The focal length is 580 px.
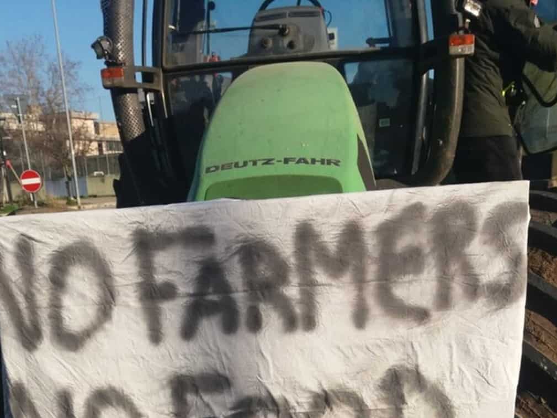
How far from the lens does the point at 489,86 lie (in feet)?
10.4

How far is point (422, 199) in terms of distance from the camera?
181 cm

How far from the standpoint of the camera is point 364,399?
1.89 metres

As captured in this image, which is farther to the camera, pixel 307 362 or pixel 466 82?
pixel 466 82

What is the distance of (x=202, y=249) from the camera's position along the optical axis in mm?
1836

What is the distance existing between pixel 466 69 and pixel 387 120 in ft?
1.76

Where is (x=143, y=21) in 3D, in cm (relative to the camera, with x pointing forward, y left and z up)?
(328, 77, 107)

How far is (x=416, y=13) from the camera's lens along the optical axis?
3.13 m

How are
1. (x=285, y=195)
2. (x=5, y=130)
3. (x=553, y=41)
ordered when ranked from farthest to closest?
(x=5, y=130) > (x=553, y=41) > (x=285, y=195)

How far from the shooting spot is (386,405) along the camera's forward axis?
189 cm

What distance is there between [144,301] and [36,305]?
0.36 metres

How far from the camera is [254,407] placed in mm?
1887

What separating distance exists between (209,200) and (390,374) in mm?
830

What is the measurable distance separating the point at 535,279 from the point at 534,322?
0.16 m

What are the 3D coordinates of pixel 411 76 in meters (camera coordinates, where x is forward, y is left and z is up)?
(3.16, -0.72, 0.72)

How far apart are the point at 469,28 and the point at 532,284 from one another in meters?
1.61

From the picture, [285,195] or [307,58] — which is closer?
[285,195]

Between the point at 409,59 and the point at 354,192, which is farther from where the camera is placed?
the point at 409,59

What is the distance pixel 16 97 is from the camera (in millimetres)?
20034

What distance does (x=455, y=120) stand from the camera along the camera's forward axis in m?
2.87

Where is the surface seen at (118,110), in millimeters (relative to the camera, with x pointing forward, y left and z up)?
(3198, 895, 549)

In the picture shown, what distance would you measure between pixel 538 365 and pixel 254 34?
7.29 feet

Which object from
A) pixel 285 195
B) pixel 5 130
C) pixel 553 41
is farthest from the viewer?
pixel 5 130
